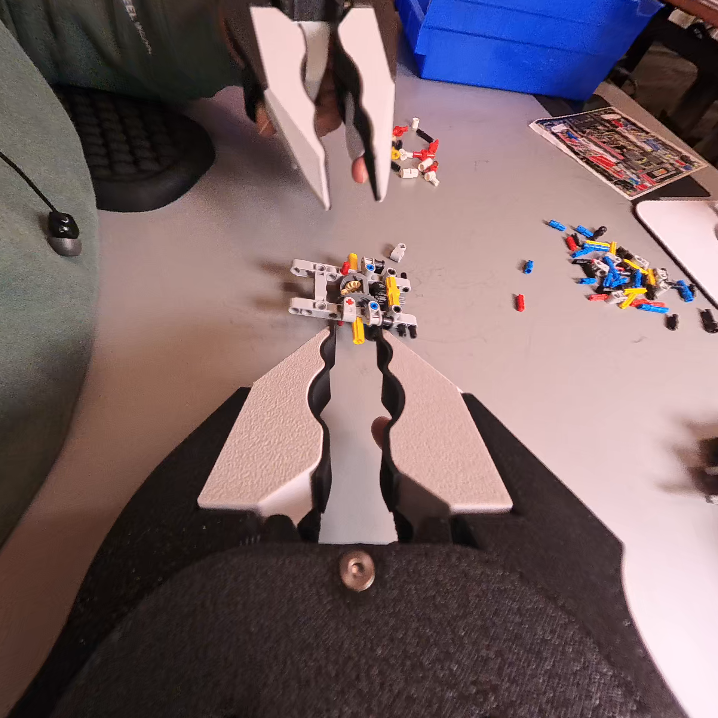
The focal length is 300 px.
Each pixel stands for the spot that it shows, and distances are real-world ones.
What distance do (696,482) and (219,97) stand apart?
1.756 ft

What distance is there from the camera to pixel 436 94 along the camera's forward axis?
40.6 cm

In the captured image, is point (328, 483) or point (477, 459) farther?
point (328, 483)

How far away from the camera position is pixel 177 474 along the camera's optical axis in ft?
0.23

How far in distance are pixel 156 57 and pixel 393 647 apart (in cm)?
38.8

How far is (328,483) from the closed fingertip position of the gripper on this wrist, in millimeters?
77

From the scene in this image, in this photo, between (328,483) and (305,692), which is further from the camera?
(328,483)

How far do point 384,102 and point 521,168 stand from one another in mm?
248

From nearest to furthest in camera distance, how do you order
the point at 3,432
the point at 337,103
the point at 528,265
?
the point at 3,432
the point at 337,103
the point at 528,265

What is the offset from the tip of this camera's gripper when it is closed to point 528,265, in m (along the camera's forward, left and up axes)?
(0.106, -0.146, 0.066)

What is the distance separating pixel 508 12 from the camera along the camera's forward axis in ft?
1.19

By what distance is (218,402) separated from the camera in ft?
0.57

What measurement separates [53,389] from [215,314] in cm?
9.0

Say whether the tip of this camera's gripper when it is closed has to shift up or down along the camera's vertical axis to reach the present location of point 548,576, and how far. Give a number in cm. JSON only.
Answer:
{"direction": "down", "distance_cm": 5.2}

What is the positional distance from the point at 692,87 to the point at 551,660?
2.58 metres

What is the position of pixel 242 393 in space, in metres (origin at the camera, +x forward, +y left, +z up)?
(0.094, 0.036, -0.011)

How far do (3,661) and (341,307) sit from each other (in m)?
0.21

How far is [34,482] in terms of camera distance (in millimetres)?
142

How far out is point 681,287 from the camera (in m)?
0.27

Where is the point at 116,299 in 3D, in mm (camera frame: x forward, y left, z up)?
(197, 159, 39)

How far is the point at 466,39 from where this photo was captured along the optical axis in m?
0.38

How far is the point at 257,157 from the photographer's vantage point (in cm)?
28.9

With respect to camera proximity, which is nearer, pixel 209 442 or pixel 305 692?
pixel 305 692

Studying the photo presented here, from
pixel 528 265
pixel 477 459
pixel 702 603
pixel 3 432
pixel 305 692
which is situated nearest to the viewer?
pixel 305 692

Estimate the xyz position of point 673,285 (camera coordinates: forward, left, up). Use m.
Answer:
(0.274, -0.286, 0.066)

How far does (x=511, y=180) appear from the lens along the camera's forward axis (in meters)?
0.33

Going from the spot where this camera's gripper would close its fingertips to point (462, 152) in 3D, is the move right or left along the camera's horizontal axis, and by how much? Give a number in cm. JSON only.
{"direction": "right", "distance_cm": 11.7}
